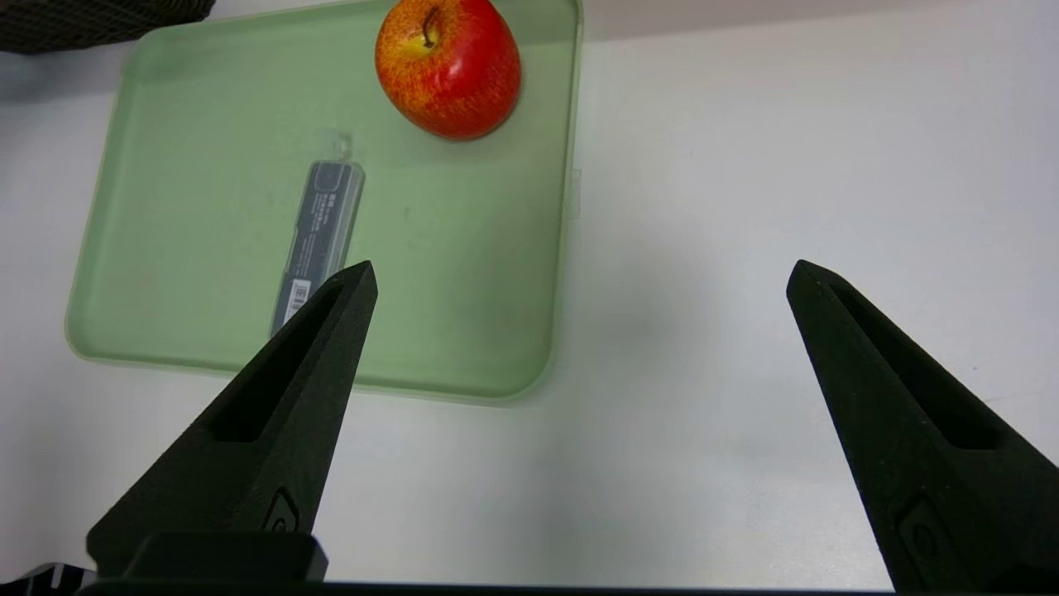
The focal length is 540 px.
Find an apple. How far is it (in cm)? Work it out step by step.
Pixel: (447, 50)
Endpoints: (376, 70), (520, 70)
Apparent size = 520 - 376 = 144 px
Actual size ~ 8.0 cm
Depth = focal length * actual size / apparent size = 540 * 8.0 / 144 = 30.0 cm
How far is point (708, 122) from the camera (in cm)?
30.5
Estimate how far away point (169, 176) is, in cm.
41.3
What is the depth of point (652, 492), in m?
0.275
